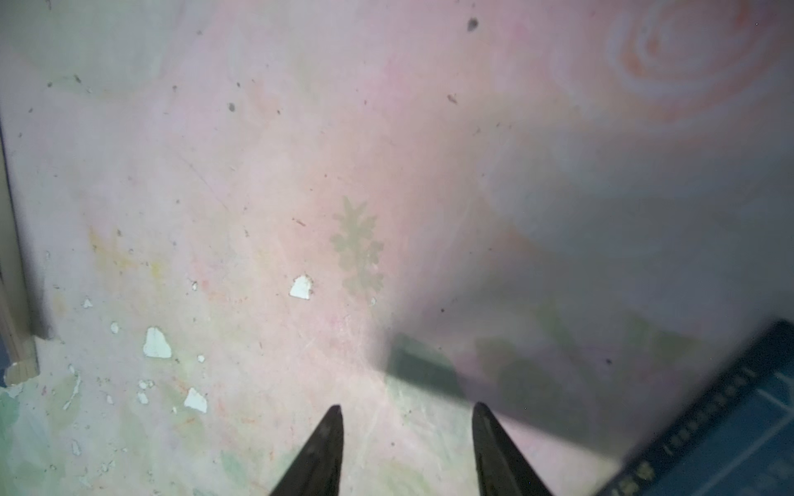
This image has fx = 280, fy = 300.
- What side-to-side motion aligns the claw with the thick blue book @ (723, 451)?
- Right by 9 cm
